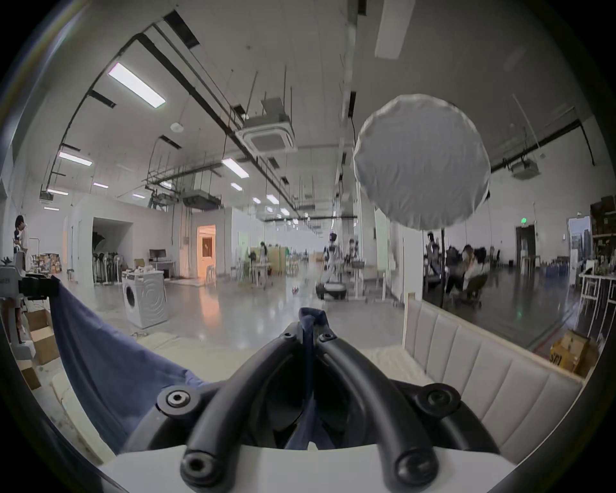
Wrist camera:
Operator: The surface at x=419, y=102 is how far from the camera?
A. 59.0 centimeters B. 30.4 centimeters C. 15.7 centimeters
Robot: A.
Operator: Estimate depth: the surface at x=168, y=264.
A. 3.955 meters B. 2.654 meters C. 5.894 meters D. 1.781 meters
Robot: C.
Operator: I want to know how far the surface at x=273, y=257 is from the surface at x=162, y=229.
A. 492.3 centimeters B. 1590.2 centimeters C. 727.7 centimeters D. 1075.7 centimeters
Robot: A.
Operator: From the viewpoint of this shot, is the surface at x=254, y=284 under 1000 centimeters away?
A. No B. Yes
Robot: B.
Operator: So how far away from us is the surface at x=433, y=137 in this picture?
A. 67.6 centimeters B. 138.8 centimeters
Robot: A.
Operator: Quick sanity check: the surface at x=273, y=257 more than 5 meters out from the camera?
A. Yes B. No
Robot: A.
